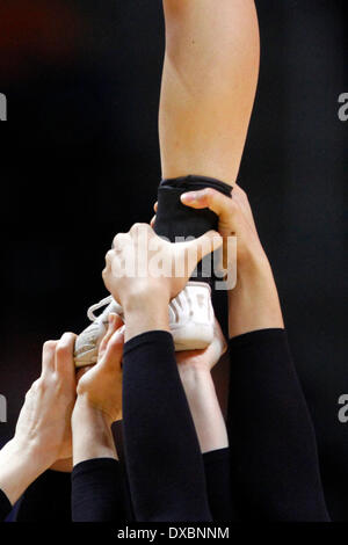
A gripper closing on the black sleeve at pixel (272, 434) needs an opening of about 0.1 m.
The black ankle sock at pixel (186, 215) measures 0.1 m across.
